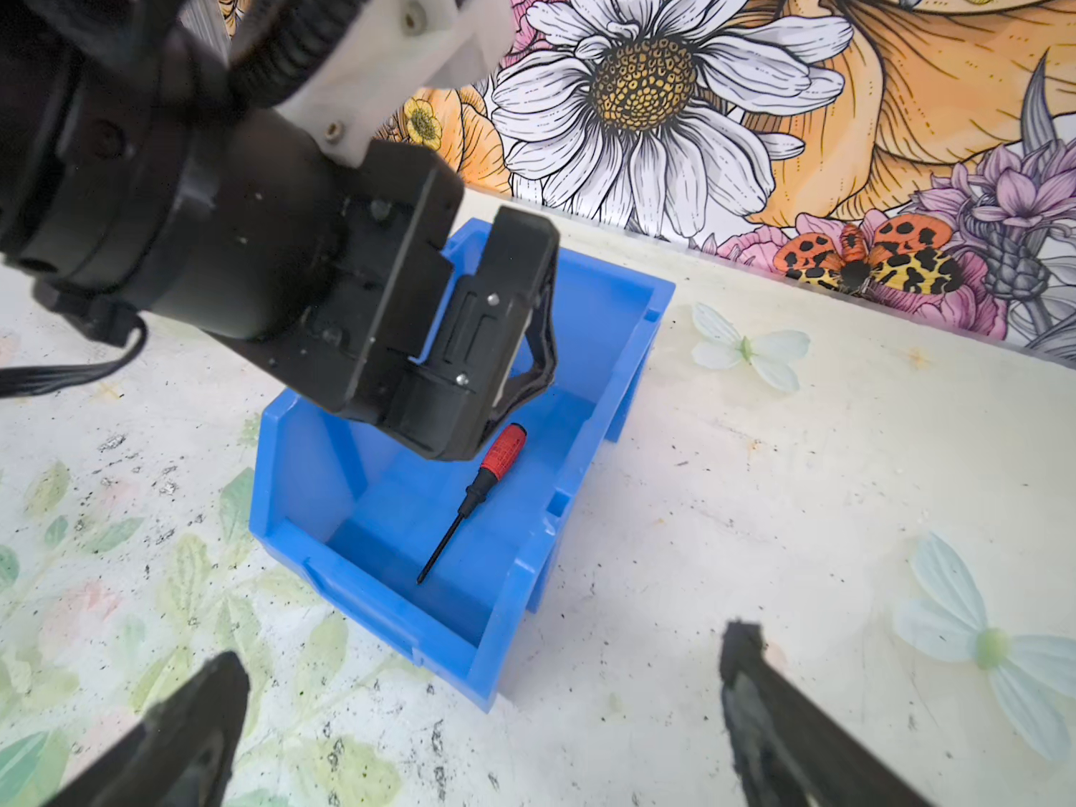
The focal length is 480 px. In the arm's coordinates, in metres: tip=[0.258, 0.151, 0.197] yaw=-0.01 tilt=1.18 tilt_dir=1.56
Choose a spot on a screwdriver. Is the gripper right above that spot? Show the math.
Screwdriver: at (503, 453)
Spot straight below the gripper: (482, 777)
Error right in the image ≈ 0.016 m
Error up in the image ≈ 0.169 m
Image right, in the arm's axes = (cos(yaw), sin(yaw)) = (cos(-0.01), sin(-0.01)) = (1.000, -0.010)
Image up, in the arm's axes = (-sin(yaw), cos(yaw)) = (0.010, 1.000)
Move = error right * image right + error up * image up = 0.016 * (1.000, -0.010) + 0.169 * (0.010, 1.000) = (0.018, 0.169) m
Goal = tip + move = (0.258, 0.151) + (0.018, 0.169) = (0.276, 0.320) m
Length of the move = sqrt(0.018^2 + 0.169^2) = 0.170 m
Lined up (within 0.02 m)? 0.170 >= 0.02, so no
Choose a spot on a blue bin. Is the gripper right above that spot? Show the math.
Blue bin: at (355, 507)
Spot straight below the gripper: (482, 777)
Error right in the image ≈ -0.086 m
Error up in the image ≈ 0.141 m
Image right, in the arm's axes = (cos(yaw), sin(yaw)) = (cos(-0.01), sin(-0.01)) = (1.000, -0.010)
Image up, in the arm's axes = (-sin(yaw), cos(yaw)) = (0.010, 1.000)
Move = error right * image right + error up * image up = -0.086 * (1.000, -0.010) + 0.141 * (0.010, 1.000) = (-0.085, 0.142) m
Goal = tip + move = (0.258, 0.151) + (-0.085, 0.142) = (0.173, 0.293) m
Length of the move = sqrt((-0.085)^2 + 0.142^2) = 0.165 m
Lined up (within 0.02 m)? 0.165 >= 0.02, so no
